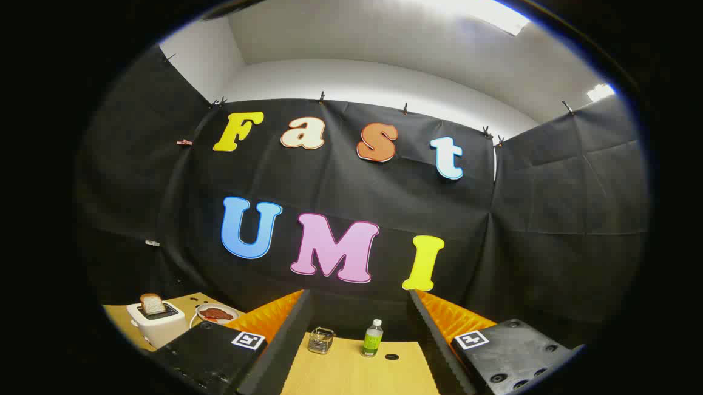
closer to camera (the spot at (235, 153) vs the spot at (343, 101))	The spot at (235, 153).
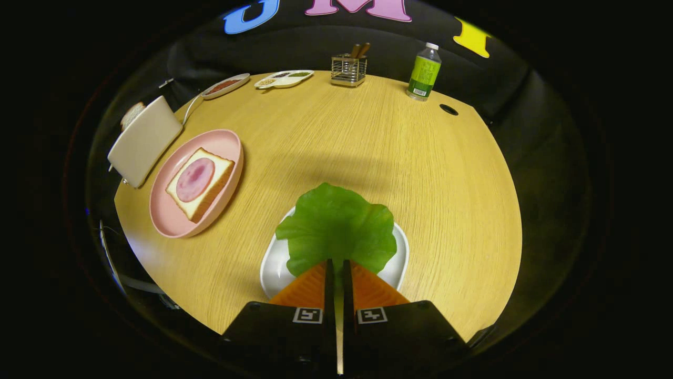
closer to camera (the green lettuce leaf at pixel (336, 226) vs the white divided dish at pixel (284, 78))	The green lettuce leaf.
